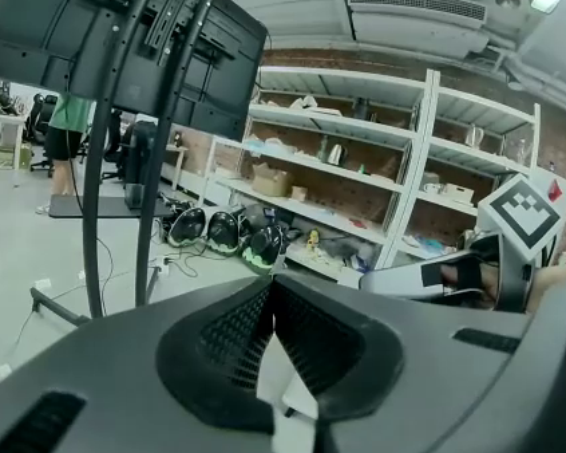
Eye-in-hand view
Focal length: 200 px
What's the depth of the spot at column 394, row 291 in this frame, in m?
0.168 meters from the camera.
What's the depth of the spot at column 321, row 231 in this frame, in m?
2.361 meters from the camera.
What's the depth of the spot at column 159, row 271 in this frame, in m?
1.274 meters from the camera.
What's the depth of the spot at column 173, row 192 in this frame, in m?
2.891 meters from the camera.
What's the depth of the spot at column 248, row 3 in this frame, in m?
1.562 meters from the camera.
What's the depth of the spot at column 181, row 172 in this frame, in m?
3.121 meters from the camera.
